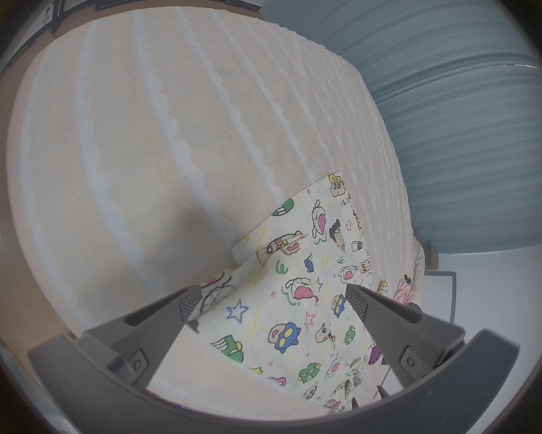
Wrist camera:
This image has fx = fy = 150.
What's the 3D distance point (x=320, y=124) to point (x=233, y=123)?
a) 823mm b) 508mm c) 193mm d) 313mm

c

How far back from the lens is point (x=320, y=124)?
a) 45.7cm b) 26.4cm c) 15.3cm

b

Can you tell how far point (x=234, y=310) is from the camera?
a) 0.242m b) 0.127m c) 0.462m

b

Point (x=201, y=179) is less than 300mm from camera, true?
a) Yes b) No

a

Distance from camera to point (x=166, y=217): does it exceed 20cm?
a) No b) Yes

a

